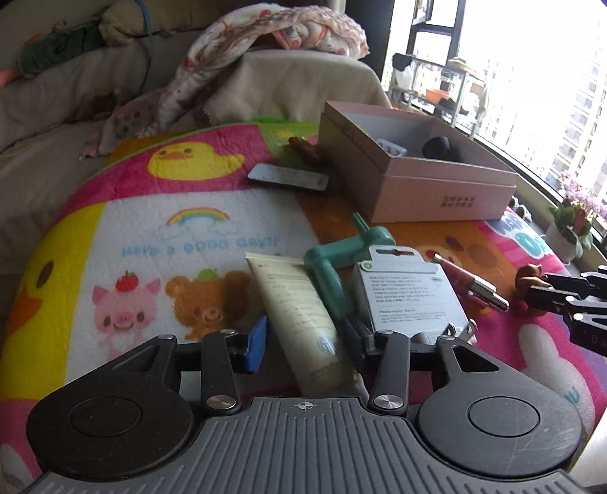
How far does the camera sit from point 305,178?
about 11.5 inches

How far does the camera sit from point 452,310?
about 6.2 inches

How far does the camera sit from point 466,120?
about 72.6 inches

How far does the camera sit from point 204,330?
about 6.1 inches

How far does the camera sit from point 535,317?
about 7.3 inches

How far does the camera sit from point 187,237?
about 8.3 inches

